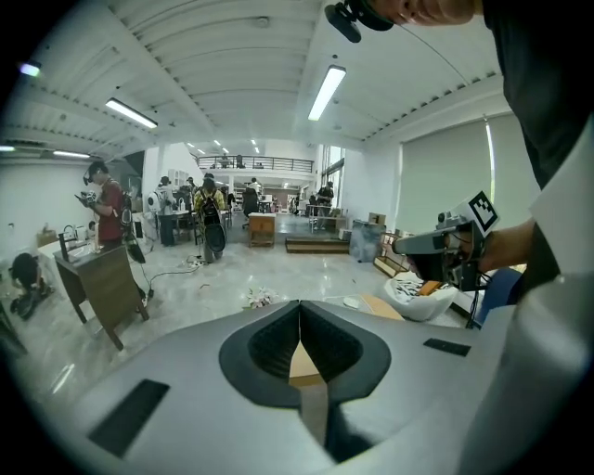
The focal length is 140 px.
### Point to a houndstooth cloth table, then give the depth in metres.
I can't tell, because I don't see any houndstooth cloth table.

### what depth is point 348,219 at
I'd say 4.06 m.

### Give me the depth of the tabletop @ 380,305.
The tabletop @ 380,305 sits about 0.80 m away.

